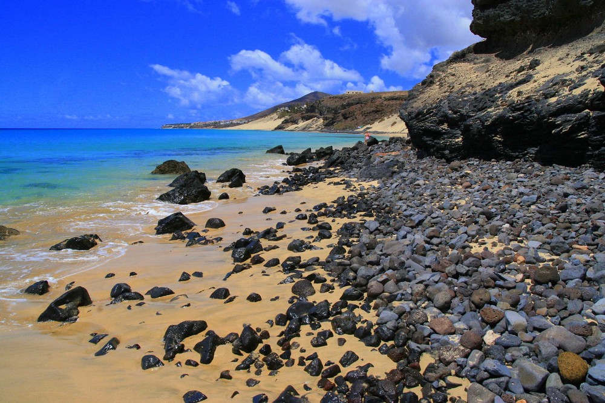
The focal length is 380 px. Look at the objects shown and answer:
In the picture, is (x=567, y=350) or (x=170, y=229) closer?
(x=567, y=350)

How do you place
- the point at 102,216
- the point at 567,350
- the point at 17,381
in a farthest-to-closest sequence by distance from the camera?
the point at 102,216 → the point at 17,381 → the point at 567,350

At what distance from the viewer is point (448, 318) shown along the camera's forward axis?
12.3ft

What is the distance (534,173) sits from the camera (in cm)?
835

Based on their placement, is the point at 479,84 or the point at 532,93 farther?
the point at 479,84

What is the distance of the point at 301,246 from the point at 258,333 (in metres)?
2.84

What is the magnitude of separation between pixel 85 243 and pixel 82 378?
199 inches

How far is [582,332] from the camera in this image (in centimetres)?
311

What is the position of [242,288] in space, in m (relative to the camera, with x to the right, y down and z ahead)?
(-0.86, 1.25, 5.48)

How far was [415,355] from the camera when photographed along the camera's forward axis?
338cm

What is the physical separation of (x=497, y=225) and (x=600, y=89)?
4.86 metres

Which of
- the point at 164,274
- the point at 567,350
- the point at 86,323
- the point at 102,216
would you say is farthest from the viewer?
the point at 102,216

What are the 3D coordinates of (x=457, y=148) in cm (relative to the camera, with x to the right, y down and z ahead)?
(480, -163, 1181)

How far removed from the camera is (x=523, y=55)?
1277 cm

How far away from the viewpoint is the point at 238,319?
14.9 feet

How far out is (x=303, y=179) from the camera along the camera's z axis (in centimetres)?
1623

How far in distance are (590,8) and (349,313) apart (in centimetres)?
1251

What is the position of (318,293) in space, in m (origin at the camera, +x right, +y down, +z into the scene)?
(0.21, 1.21, 4.99)

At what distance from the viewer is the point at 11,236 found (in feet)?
28.6

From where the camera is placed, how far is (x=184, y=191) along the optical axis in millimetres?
13195

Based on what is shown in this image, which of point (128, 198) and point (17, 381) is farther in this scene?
point (128, 198)

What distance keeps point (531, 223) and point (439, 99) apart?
876cm

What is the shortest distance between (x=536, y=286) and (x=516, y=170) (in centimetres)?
589
